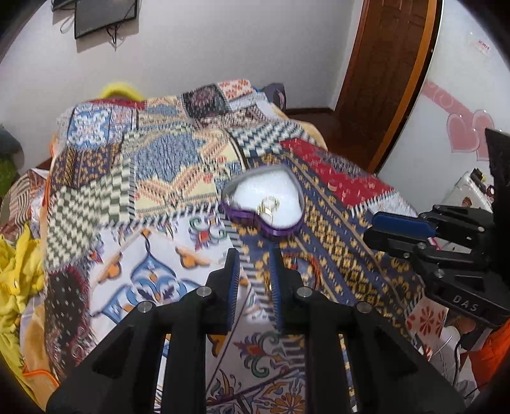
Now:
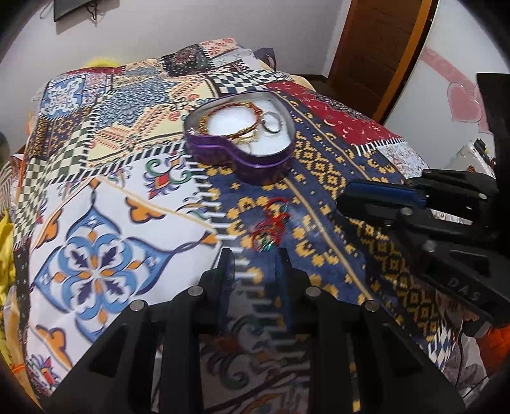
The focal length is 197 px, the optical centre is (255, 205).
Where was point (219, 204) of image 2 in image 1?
[249, 258]
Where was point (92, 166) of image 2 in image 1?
[140, 216]
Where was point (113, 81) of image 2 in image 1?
[138, 119]
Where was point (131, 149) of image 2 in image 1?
[174, 205]
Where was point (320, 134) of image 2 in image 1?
[323, 199]
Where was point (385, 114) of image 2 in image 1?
[388, 150]
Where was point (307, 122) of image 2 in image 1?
[314, 188]
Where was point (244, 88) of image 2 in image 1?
[263, 149]
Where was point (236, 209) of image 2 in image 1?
[261, 261]
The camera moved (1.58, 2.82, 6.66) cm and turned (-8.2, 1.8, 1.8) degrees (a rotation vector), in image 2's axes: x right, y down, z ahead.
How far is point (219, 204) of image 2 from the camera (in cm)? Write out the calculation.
Same point in image 1: (249, 258)
Lens distortion: small
Corrected for the turn = (249, 258) rotated by (8.2, -1.8, -1.8) degrees = (244, 229)
Parallax in x = 244 - 219 = 25 px
Pixels from centre = 244 - 255 = -11 px
Depth = (focal length · move right - pixels from centre · move ahead) / parallax = (197 · 1.58 - (-11) · 6.66) / 25 = (311.26 - (-73.26)) / 25 = 384.52 / 25 = 15.4 cm
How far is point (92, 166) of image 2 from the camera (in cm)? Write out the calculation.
Same point in image 1: (140, 216)
Lens distortion: too large to triangulate
Depth by eye ≈ 14.5 cm
